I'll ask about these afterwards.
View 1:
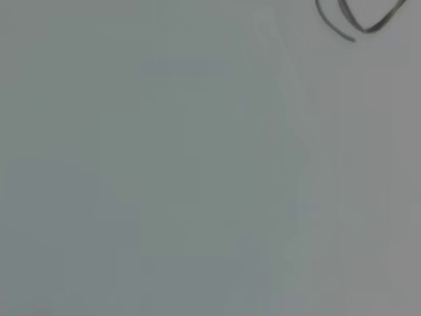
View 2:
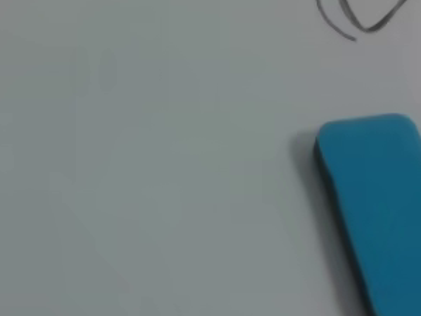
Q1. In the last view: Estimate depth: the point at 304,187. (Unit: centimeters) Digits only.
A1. 36.9

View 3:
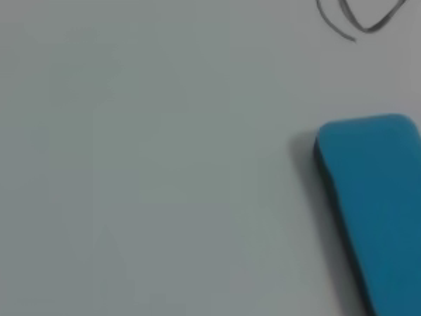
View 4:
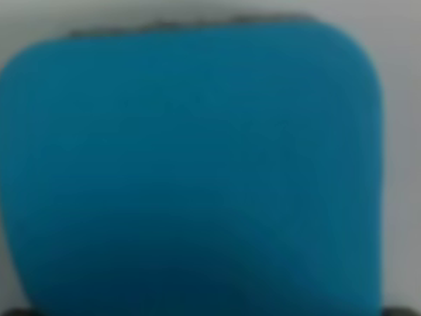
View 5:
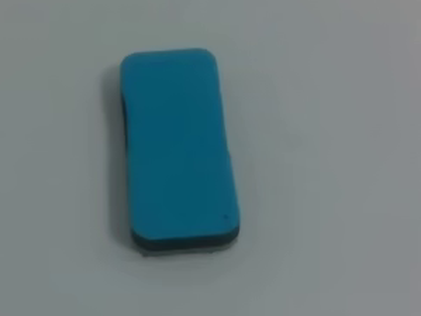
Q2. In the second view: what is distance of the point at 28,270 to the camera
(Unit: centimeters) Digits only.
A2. 34.0

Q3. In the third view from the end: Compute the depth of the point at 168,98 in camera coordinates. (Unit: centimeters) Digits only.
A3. 38.9

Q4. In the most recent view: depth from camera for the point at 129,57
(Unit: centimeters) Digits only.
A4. 38.2

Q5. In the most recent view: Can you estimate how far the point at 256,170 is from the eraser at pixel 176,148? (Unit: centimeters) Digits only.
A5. 3.6

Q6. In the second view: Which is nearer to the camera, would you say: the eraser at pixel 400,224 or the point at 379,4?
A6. eraser at pixel 400,224

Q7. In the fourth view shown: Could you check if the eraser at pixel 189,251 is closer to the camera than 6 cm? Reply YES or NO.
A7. NO.

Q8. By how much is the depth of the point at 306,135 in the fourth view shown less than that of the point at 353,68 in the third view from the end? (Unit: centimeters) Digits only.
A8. 28.7

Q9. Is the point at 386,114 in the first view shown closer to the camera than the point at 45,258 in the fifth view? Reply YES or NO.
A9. NO.

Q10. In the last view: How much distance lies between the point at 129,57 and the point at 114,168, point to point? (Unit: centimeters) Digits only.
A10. 5.3

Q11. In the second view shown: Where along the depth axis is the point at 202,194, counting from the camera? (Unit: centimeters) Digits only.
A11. 36.4

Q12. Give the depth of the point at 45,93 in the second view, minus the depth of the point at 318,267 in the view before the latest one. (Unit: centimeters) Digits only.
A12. 26.6

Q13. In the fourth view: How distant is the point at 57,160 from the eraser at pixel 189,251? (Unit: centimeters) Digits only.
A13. 2.2

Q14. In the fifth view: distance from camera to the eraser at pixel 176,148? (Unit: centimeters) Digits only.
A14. 35.8

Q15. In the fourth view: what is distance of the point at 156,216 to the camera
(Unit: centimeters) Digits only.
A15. 11.8

